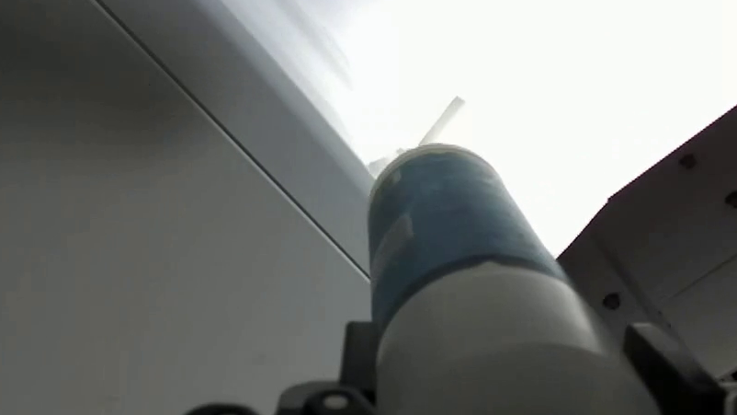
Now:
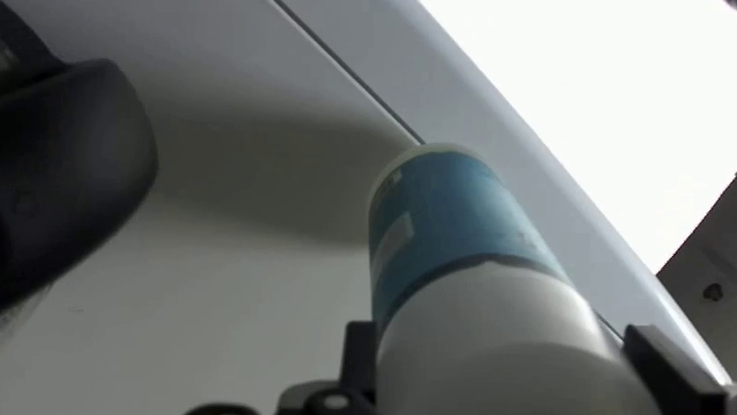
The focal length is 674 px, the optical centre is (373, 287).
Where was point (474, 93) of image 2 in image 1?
[305, 115]
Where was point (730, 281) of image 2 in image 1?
[628, 292]
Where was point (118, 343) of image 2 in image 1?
out of view
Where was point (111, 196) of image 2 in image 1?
out of view
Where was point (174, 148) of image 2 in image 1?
[30, 136]
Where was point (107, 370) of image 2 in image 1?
out of view
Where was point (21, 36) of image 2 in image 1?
out of view
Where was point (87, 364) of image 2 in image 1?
out of view
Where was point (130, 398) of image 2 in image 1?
out of view
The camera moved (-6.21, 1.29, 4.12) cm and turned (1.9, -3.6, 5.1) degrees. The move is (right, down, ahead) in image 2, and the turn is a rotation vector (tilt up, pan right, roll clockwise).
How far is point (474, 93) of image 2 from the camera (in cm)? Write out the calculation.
Match in image 1: (305, 115)
Lens distortion: small
Corrected for the turn = (305, 115) rotated by (-1.9, 3.6, -5.1) degrees = (334, 144)
Parallax in x = 334 − 474 = -140 px
Pixels from centre = 334 − 373 = -39 px
Depth = (focal length × move right − pixels from centre × move ahead) ÷ parallax = (674 × (-6.21) − (-39) × 4.12) ÷ (-140) = (-4185.54 − (-160.68)) ÷ (-140) = -4024.86 ÷ (-140) = 28.7 cm
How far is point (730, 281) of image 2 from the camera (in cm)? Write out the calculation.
Match in image 1: (628, 292)
Lens distortion: small
Corrected for the turn = (628, 292) rotated by (-1.9, 3.6, -5.1) degrees = (678, 290)
Parallax in x = 678 − 730 = -52 px
Pixels from centre = 678 − 373 = 305 px
Depth = (focal length × move right − pixels from centre × move ahead) ÷ parallax = (674 × (-6.21) − 305 × 4.12) ÷ (-52) = (-4185.54 − 1256.6) ÷ (-52) = -5442.14 ÷ (-52) = 104.7 cm
